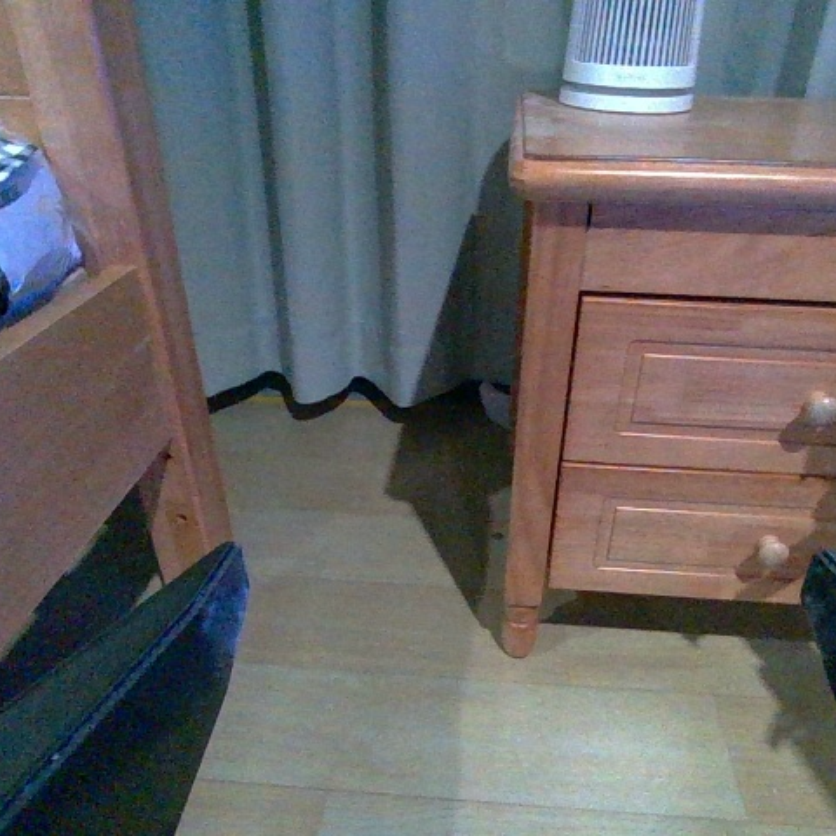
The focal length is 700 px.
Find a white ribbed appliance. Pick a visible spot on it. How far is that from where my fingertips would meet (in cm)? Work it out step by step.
Where the fingertips would meet: pixel (520, 574), depth ≈ 10.2 cm
White ribbed appliance: pixel (633, 51), depth ≈ 60.8 cm
Ahead = object depth − fingertip depth = 60.8 − 10.2 = 50.6 cm
Right of the fingertips ≈ 14.4 cm
Down from the fingertips ≈ -35.3 cm
Distance = √(ahead² + right² + down²) = √(50.6² + 14.4² + (-35.3)²) = 63.4 cm
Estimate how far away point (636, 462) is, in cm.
55.2
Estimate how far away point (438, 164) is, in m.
0.861
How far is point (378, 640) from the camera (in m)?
0.712
